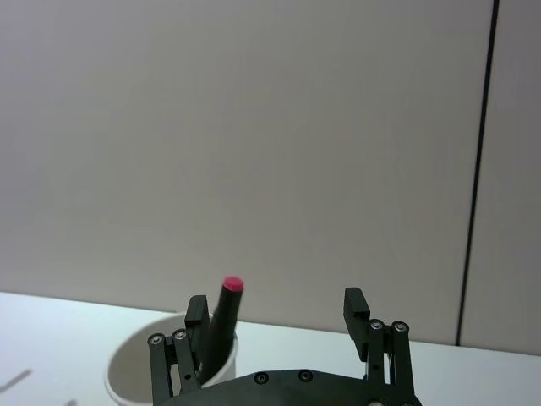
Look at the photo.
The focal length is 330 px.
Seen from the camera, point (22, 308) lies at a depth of 52 cm.
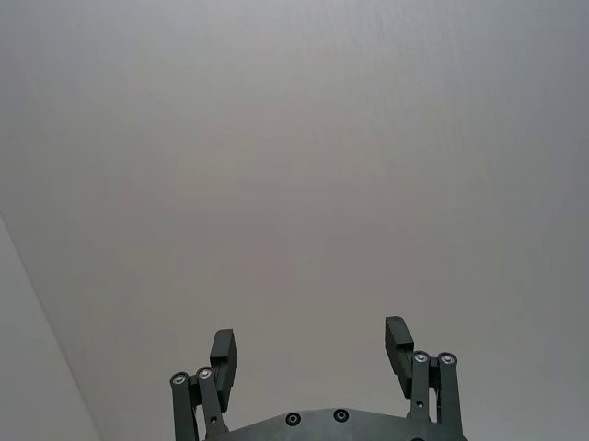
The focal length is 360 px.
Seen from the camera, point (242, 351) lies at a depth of 47 cm.
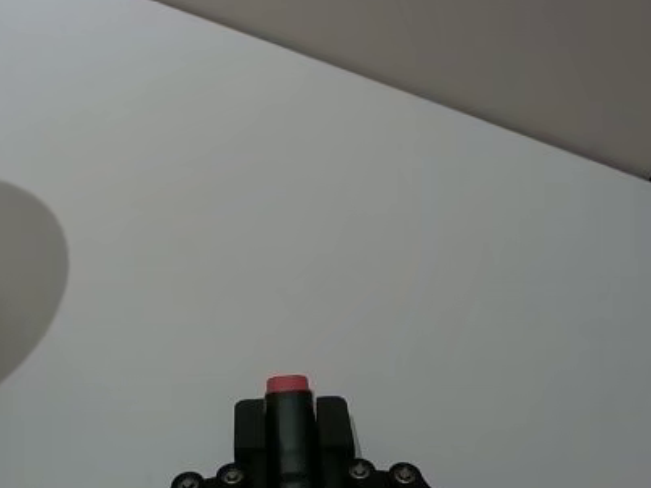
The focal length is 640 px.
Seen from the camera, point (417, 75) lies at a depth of 27 cm.
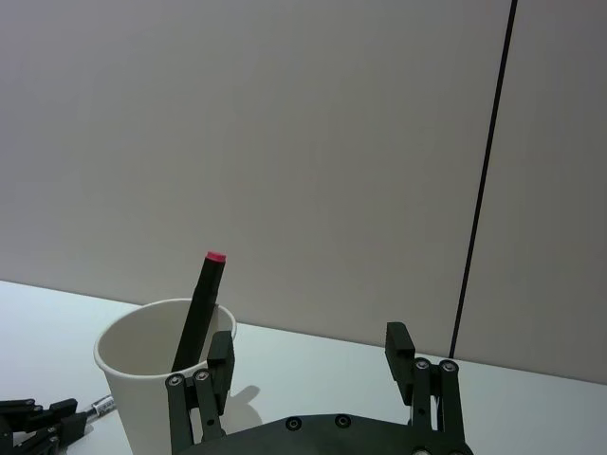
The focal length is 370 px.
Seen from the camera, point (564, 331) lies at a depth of 37 cm.
